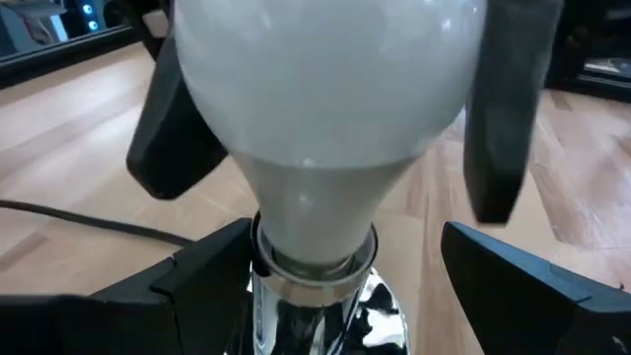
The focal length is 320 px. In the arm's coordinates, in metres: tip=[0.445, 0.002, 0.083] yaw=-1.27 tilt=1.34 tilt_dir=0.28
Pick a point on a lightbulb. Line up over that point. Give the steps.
Lightbulb: at (320, 128)
Going straight down, the gripper lands at: (324, 347)
Offset right in the image ≈ -0.015 m
Offset up in the image ≈ -0.035 m (measured parallel to the ground, though from here the point appears above the landing spot)
Image right, in the arm's axes = (cos(yaw), sin(yaw)) = (cos(-1.27), sin(-1.27)) = (0.296, -0.955)
Image up, in the arm's axes = (-sin(yaw), cos(yaw)) = (0.955, 0.296)
Move = offset right × image right + offset up × image up = -0.015 × (0.296, -0.955) + (-0.035) × (0.955, 0.296) = (-0.038, 0.004) m
New position = tip + move = (0.445, 0.002) + (-0.038, 0.004) = (0.407, 0.006) m
Length of the move = √((-0.038)² + 0.004²) = 0.038 m
Lined up before the move (within 0.02 m)? 0.038 ≥ 0.02, so no
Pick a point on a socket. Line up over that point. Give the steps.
Socket: at (315, 295)
Going straight down, the gripper lands at: (324, 347)
Offset right in the image ≈ -0.010 m
Offset up in the image ≈ -0.022 m (measured parallel to the ground, though from here the point appears above the landing spot)
Image right, in the arm's axes = (cos(yaw), sin(yaw)) = (cos(-1.27), sin(-1.27)) = (0.296, -0.955)
Image up, in the arm's axes = (-sin(yaw), cos(yaw)) = (0.955, 0.296)
Move = offset right × image right + offset up × image up = -0.010 × (0.296, -0.955) + (-0.022) × (0.955, 0.296) = (-0.024, 0.003) m
New position = tip + move = (0.445, 0.002) + (-0.024, 0.003) = (0.421, 0.005) m
Length of the move = √((-0.024)² + 0.003²) = 0.024 m
Lined up before the move (within 0.02 m)? 0.024 ≥ 0.02, so no
